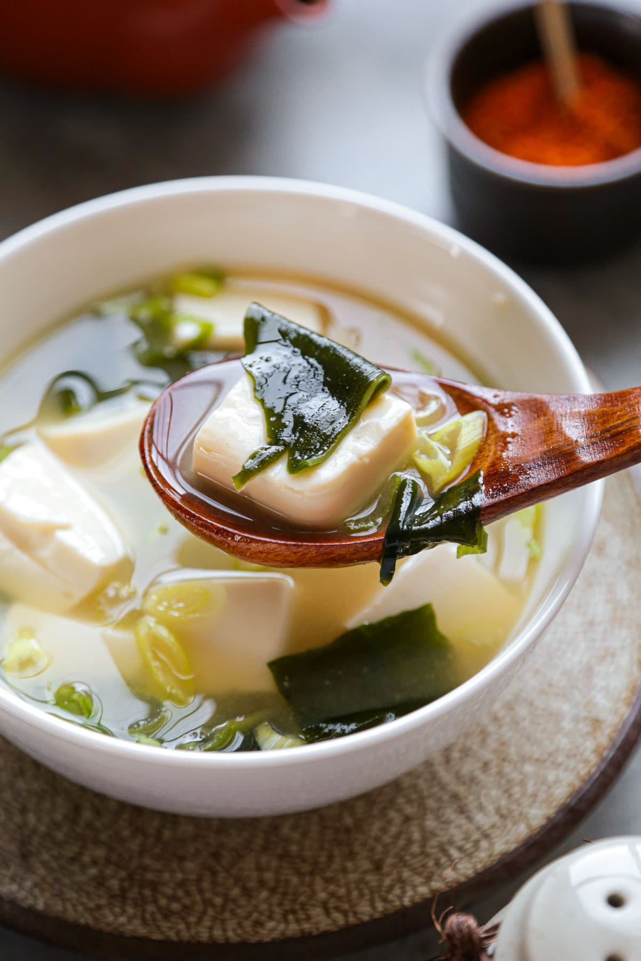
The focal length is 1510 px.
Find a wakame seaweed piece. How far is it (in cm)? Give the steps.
Location: (369, 669)
Endpoints: (281, 692), (452, 648)
Apparent size = √((452 - 281)² + (692 - 648)²) = 177 px
Physical size ≈ 2.4 cm
Distance = focal length × physical size / apparent size = 1510 × 2.4 / 177 = 20.5 cm
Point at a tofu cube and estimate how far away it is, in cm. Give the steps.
Location: (311, 483)
Endpoints: (193, 453), (403, 462)
Apparent size = √((403 - 193)² + (462 - 453)²) = 210 px
Physical size ≈ 2.8 cm
Distance = focal length × physical size / apparent size = 1510 × 2.8 / 210 = 20.1 cm
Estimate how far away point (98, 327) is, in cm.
25.0
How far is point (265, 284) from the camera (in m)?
0.255
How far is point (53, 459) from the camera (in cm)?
23.0
